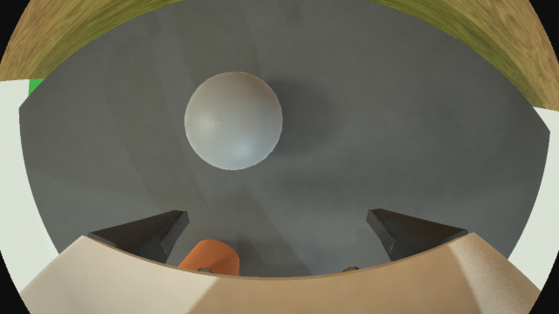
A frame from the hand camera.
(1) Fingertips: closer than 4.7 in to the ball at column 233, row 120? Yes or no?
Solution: yes
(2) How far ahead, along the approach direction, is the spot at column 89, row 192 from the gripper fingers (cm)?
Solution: 5.8 cm
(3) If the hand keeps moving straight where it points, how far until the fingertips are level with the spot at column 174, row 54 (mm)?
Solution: 52 mm
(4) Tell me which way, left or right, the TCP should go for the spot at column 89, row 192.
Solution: left
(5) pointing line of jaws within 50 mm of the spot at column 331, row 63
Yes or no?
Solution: no
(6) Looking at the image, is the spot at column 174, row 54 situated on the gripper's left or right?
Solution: left
